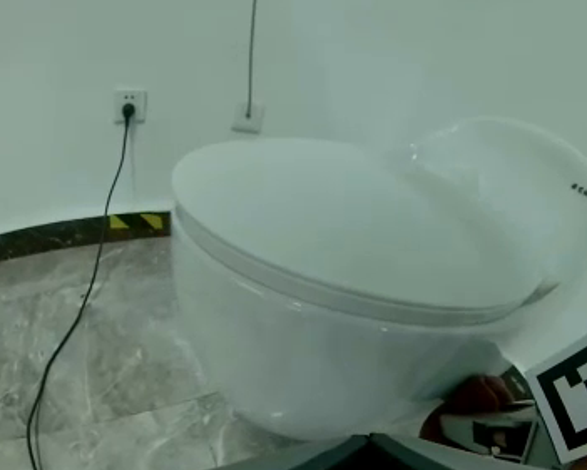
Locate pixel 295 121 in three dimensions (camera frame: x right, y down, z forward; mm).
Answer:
(-6, -385, 879)

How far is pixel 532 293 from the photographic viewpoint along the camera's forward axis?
0.181 meters

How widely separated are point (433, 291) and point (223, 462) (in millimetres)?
467

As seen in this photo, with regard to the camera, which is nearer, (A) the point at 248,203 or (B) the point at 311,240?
(B) the point at 311,240

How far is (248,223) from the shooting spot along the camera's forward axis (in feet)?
0.570

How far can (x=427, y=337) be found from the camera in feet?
0.479

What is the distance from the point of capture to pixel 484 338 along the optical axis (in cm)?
16.2

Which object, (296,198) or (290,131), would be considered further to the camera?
(290,131)

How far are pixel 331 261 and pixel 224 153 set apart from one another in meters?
0.195

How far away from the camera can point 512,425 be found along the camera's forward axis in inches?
3.75

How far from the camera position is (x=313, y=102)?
86.3 cm

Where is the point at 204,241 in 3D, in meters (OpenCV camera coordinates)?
(-0.058, 0.003, 0.172)

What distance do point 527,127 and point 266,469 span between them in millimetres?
591

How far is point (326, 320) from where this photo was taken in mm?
147

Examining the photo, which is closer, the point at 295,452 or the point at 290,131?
the point at 295,452

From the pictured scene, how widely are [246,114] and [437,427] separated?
2.988 feet

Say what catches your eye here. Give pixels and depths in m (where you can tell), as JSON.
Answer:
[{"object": "wall socket", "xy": [129, 102]}, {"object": "white toilet", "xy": [373, 278], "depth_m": 0.146}]

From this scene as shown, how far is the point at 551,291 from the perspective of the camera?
0.188 metres
